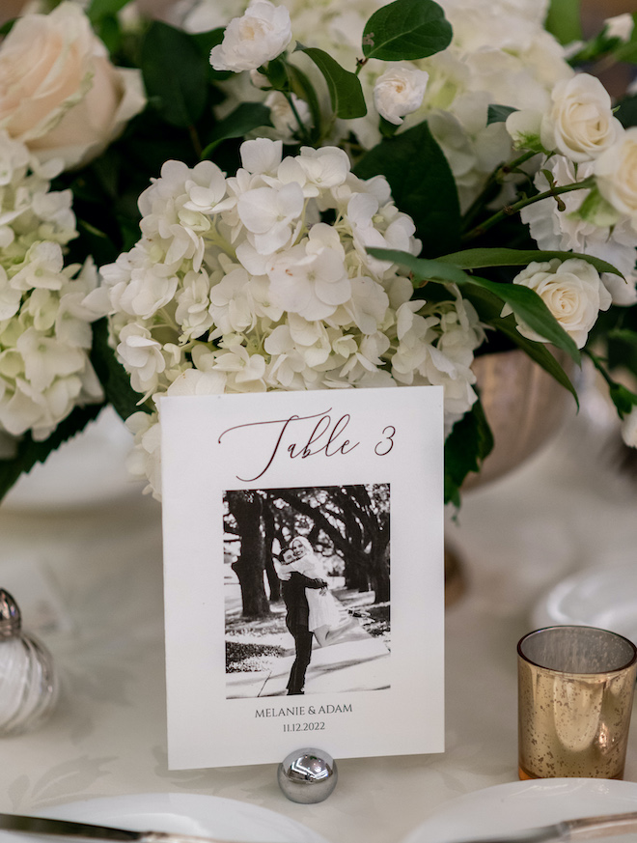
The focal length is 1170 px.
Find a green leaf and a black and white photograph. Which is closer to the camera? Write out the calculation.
Green leaf: pixel (502, 290), depth ≈ 50.7 cm
Black and white photograph: pixel (306, 589), depth ≈ 56.1 cm
Depths: 50.7 < 56.1
Closer to the camera: green leaf
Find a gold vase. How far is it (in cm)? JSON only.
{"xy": [512, 426], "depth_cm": 73.0}
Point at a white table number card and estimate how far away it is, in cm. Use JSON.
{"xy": [302, 575], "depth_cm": 56.0}
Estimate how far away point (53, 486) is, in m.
0.868
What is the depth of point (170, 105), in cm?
69.0
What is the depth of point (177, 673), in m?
0.556
